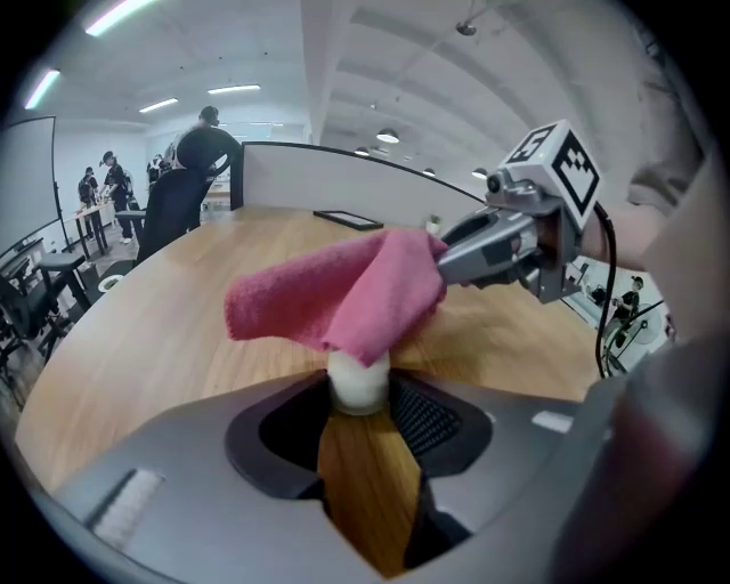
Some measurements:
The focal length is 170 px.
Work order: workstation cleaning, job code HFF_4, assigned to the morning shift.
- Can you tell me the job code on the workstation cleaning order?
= The job code is HFF_4.
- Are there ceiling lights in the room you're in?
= Yes, there are lights on the ceiling.
- Which is further into the scene, the spot at (381, 228) or the spot at (434, 211)?
= spot at (434, 211)
- How far off is the spot at (331, 222) from whoever took this picture? I need it in centimetres. Number only.
= 50.5
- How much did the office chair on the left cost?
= Can't tell from the photo.
- At what distance from the camera does the spot @ (359, 387) appear? I need it in centimetres. Number only.
= 9.4
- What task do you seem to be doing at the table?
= Wiping a whitish container with a cloth.
- How far off is the spot @ (359, 387) from the spot at (381, 228)? I need it in centimetres. Number only.
= 57.0
